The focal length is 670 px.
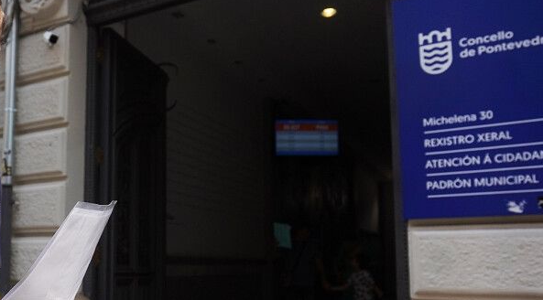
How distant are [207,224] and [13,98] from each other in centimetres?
482

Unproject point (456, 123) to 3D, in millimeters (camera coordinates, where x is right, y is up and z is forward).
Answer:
(1104, 166, 4305)

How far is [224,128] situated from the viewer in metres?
11.5

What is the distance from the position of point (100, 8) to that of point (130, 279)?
2.70 meters

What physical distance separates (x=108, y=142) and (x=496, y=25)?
3629 mm

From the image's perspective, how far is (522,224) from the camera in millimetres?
4063

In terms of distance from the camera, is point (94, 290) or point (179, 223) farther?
point (179, 223)

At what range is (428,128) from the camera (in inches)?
173

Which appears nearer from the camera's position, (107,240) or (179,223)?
(107,240)

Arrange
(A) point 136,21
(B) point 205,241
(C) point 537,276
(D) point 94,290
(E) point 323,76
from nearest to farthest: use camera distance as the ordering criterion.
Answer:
(C) point 537,276 → (D) point 94,290 → (A) point 136,21 → (B) point 205,241 → (E) point 323,76

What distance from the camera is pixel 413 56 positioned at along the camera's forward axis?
14.8 ft

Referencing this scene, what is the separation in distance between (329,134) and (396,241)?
7.66 m

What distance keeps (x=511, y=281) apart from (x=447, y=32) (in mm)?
1535

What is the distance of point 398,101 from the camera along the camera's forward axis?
4.55 metres

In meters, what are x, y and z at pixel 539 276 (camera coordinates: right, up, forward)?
(1.44, -0.69, 3.95)

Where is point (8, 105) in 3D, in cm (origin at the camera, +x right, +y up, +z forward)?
(-255, 43, 626)

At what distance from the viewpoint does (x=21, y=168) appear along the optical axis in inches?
244

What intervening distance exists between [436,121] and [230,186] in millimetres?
7384

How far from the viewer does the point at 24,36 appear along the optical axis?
6447 millimetres

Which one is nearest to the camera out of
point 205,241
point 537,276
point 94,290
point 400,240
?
point 537,276

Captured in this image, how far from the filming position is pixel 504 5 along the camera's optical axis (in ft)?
14.0

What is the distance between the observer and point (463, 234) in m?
4.19

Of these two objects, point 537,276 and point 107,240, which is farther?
point 107,240
